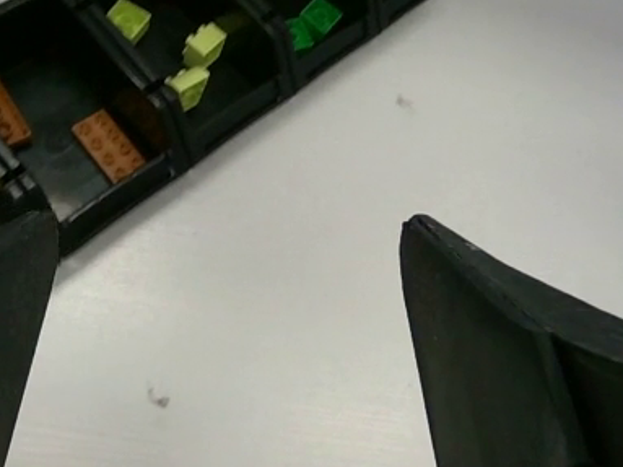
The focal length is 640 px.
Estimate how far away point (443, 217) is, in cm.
57.6
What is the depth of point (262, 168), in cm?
55.5
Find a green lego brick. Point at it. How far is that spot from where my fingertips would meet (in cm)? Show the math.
Where the fingertips would meet: pixel (223, 225), depth ≈ 14.9 cm
Green lego brick: pixel (205, 44), depth ≈ 55.2 cm
Ahead = object depth - fingertip depth = 55.2 - 14.9 = 40.3 cm
Right of the fingertips ≈ -3.0 cm
Down from the fingertips ≈ -11.1 cm
Straight-line distance = √(ahead² + right² + down²) = √(40.3² + (-3.0)² + (-11.1)²) = 41.9 cm
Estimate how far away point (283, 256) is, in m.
0.524
